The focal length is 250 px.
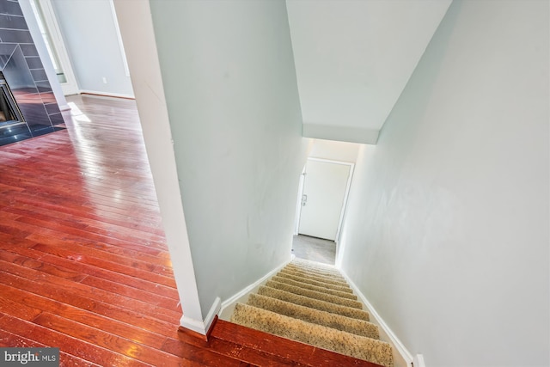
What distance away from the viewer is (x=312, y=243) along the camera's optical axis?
5.62 metres

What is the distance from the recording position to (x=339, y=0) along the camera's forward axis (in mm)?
1431

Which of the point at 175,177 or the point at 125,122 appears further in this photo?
the point at 125,122

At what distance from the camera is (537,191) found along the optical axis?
65 cm

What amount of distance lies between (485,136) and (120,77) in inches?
265

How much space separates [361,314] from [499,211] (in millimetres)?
1436

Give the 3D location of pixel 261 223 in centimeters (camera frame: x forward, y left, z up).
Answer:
(187, 10, -30)

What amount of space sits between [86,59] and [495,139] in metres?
7.45

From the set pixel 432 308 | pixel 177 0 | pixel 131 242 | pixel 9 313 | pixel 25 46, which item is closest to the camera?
pixel 177 0

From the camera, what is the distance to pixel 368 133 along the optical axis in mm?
2717

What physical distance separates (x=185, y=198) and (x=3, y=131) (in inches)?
164

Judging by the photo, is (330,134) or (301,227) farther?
(301,227)

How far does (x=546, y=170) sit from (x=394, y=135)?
60.6 inches

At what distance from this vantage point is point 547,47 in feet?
2.16

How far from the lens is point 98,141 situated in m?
3.52

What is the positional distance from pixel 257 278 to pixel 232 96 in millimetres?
1504

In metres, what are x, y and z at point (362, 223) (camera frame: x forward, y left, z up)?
(2.89, -1.02, -0.46)

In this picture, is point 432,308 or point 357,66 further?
point 357,66

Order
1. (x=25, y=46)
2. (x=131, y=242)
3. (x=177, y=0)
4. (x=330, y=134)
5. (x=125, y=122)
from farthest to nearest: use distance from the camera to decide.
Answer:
(x=125, y=122) > (x=25, y=46) > (x=330, y=134) > (x=131, y=242) > (x=177, y=0)

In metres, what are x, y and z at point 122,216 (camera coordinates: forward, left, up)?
(2.07, 1.28, -0.27)

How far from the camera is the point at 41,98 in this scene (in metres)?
3.64

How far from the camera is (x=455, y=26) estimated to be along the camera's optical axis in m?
1.19

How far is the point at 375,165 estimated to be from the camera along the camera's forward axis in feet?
8.89
